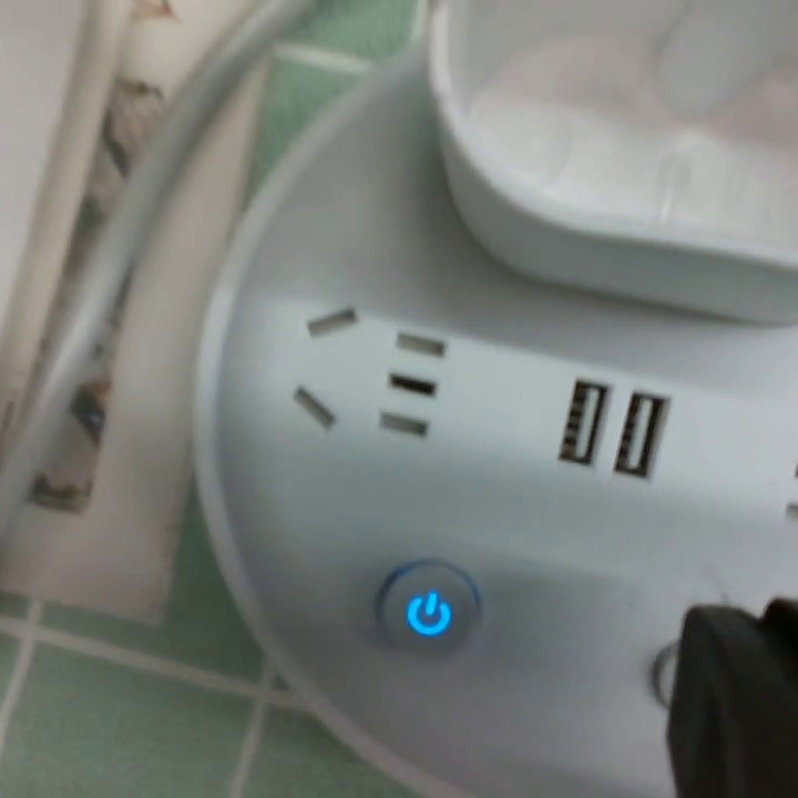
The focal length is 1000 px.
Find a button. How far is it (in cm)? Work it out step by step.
Pixel: (430, 602)
Opposite edges: (376, 606), (479, 606)
Size in pixels = 479 - 376 = 103 px
True size ≈ 1.6 cm
Depth = focal length · true size / size in pixels = 1000 · 1.6 / 103 = 15.5 cm
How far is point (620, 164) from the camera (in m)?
0.155
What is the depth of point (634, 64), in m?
0.154
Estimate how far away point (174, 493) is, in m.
0.186
